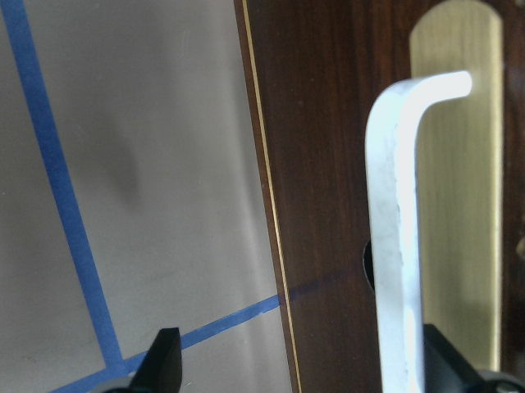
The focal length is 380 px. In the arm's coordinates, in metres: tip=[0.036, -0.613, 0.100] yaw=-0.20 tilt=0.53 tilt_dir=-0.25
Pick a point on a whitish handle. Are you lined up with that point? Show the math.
Whitish handle: at (397, 245)
Going straight down, the gripper lands at: (202, 266)
Error right in the image ≈ 0.004 m
Error up in the image ≈ 0.049 m
Image right, in the arm's axes = (cos(yaw), sin(yaw)) = (cos(-0.20), sin(-0.20)) = (0.980, -0.199)
Image up, in the arm's axes = (-sin(yaw), cos(yaw)) = (0.199, 0.980)
Move = error right × image right + error up × image up = 0.004 × (0.980, -0.199) + 0.049 × (0.199, 0.980) = (0.014, 0.047) m
Target = tip + move = (0.036, -0.613) + (0.014, 0.047) = (0.050, -0.566) m
Length of the move = √(0.014² + 0.047²) = 0.049 m
Lined up (within 0.02 m)? 0.049 ≥ 0.02, so no
